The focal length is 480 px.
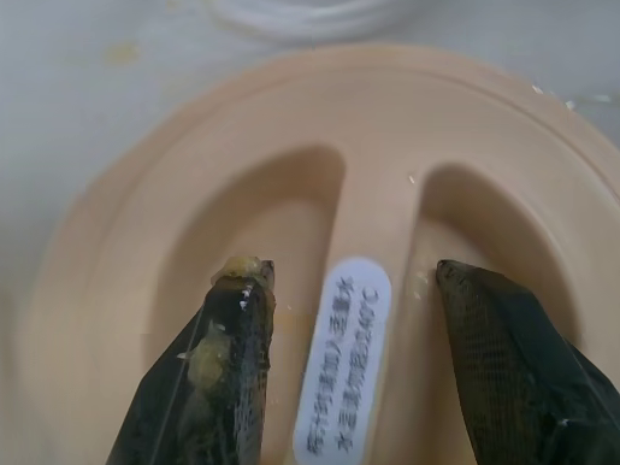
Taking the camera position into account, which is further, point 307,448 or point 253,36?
point 253,36

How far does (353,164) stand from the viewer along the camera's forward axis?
0.316ft

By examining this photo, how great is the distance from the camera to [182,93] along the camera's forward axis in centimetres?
13.7

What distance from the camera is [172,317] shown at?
97 millimetres

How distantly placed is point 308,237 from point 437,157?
32 millimetres

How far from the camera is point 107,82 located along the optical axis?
0.142m

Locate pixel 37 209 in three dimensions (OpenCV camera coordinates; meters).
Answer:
(-0.077, -0.007, 0.133)

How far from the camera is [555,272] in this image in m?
0.089

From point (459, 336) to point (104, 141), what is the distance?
0.358 feet

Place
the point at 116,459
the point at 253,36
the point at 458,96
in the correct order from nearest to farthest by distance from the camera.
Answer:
the point at 116,459
the point at 458,96
the point at 253,36

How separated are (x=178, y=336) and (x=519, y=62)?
0.108 m

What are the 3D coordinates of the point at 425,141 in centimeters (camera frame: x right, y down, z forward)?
(2.4, -1.9, 9.9)

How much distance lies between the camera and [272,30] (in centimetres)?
13.7

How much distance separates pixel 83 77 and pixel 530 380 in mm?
143

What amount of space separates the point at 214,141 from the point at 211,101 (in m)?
0.013

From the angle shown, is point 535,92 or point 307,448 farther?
point 535,92

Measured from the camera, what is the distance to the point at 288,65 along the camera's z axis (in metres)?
0.114

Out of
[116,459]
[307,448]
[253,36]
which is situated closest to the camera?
[116,459]

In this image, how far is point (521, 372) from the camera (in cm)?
6.7

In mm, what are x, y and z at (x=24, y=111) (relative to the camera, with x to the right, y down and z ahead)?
(-87, -37, 143)

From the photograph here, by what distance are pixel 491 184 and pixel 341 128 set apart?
33mm

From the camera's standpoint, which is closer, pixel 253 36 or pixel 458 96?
pixel 458 96

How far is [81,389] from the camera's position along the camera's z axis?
9.4cm
